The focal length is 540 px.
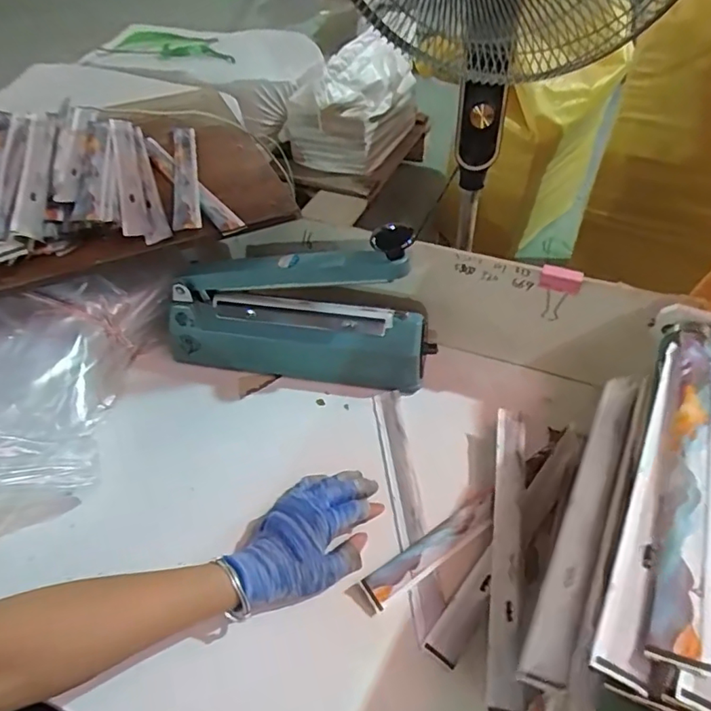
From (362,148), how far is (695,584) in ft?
4.892

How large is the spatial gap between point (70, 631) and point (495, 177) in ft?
4.318

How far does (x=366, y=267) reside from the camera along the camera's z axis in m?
0.545

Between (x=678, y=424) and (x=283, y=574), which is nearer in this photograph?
(x=678, y=424)

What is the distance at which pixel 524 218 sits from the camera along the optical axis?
4.824 ft

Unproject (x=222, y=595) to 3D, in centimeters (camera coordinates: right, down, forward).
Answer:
(-10.7, 19.4, 43.4)

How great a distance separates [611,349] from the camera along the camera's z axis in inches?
23.53

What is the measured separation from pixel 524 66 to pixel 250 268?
1.295 feet

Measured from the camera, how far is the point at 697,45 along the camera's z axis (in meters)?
0.933

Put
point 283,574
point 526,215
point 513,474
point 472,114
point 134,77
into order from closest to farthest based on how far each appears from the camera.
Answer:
point 283,574 < point 513,474 < point 472,114 < point 526,215 < point 134,77

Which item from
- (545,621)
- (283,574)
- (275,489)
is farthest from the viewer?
(275,489)

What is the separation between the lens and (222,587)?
0.437m

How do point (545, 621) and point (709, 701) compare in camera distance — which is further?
point (545, 621)

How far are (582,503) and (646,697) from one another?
0.499 ft

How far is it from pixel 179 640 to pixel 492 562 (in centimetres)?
28.3

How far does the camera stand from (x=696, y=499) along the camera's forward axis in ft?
1.152

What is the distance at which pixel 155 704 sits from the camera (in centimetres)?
43.6

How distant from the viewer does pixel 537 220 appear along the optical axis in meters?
1.612

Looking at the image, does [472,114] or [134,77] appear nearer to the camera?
[472,114]

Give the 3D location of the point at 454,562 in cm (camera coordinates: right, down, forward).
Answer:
(9.1, 18.8, 49.0)

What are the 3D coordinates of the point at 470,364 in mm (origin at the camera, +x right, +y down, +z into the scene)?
(143, 11, 668)

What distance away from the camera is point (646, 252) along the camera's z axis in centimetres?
122.5

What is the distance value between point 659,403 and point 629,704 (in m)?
0.216
